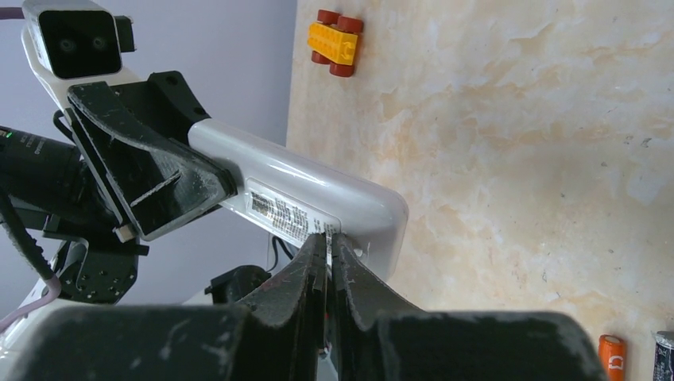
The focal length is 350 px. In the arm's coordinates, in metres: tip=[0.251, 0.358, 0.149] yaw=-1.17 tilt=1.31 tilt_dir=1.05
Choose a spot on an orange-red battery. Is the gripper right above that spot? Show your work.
Orange-red battery: pixel (611, 344)
Going straight down, the gripper lands at: (534, 228)
Gap right in the image ≈ 0.043 m
Gap up in the image ≈ -0.052 m
Image right, in the arm's axes = (cos(yaw), sin(yaw)) = (cos(-1.17), sin(-1.17)) = (0.390, -0.921)
Image up, in the arm's axes = (-sin(yaw), cos(yaw)) = (0.921, 0.390)
Move = gap right × image right + gap up × image up = 0.043 × (0.390, -0.921) + (-0.052) × (0.921, 0.390) = (-0.031, -0.060) m
Target = tip + move = (0.251, 0.358) + (-0.031, -0.060) = (0.220, 0.298) m
Distance to move = √((-0.031)² + (-0.060)²) = 0.068 m
Lined up (within 0.02 m)? 0.068 ≥ 0.02, so no
